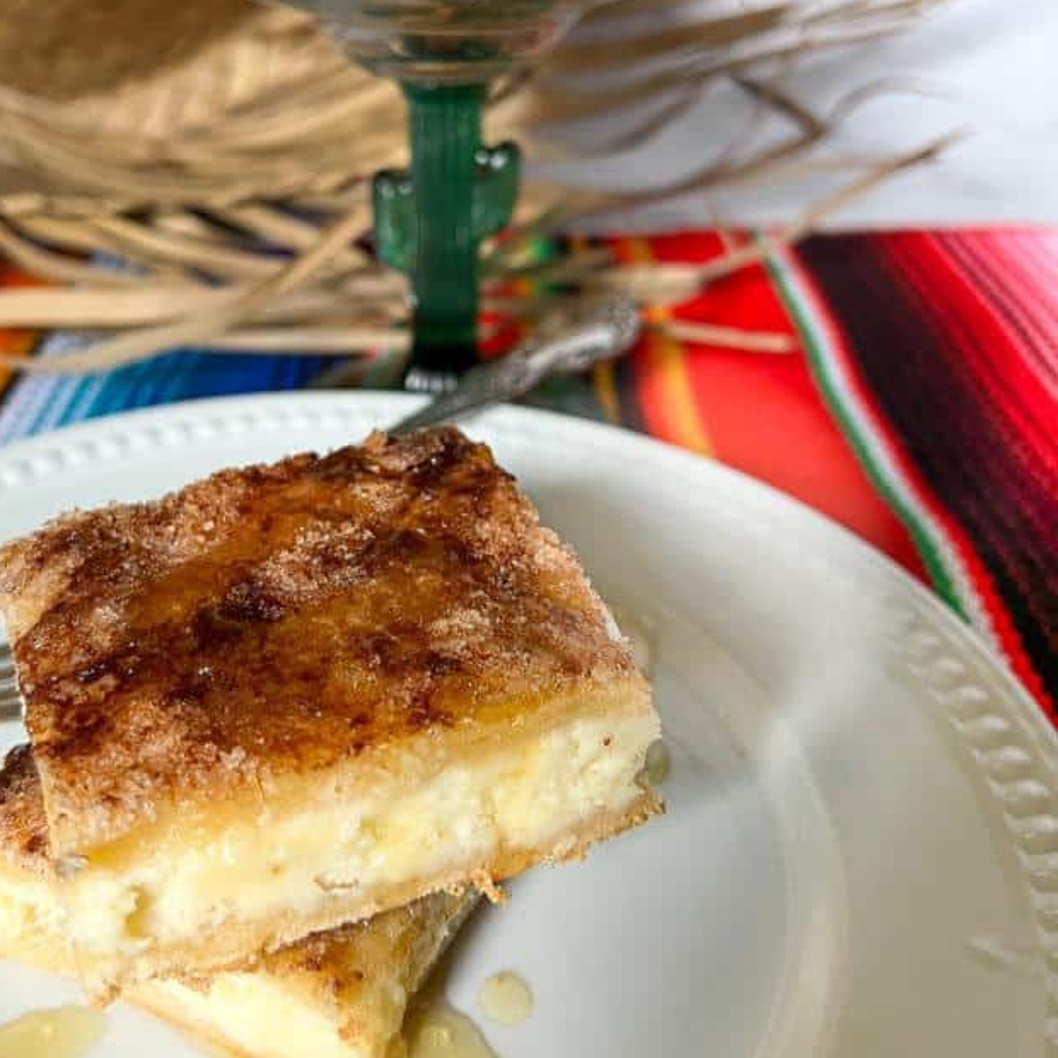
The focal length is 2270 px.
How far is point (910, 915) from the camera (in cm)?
32.0
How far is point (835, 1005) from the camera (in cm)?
31.2
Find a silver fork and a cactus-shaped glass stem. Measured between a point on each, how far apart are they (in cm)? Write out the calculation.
Silver fork: at (470, 393), depth ≈ 43.8 cm
Cactus-shaped glass stem: at (446, 222), depth ≈ 46.7 cm
Difference in the image plane ≈ 3.5 cm
Depth difference = 46.7 - 43.8 = 2.9 cm
Distance = √(difference in the image plane² + depth difference²) = √(3.5² + 2.9²) = 4.5 cm
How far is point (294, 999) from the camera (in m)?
0.317
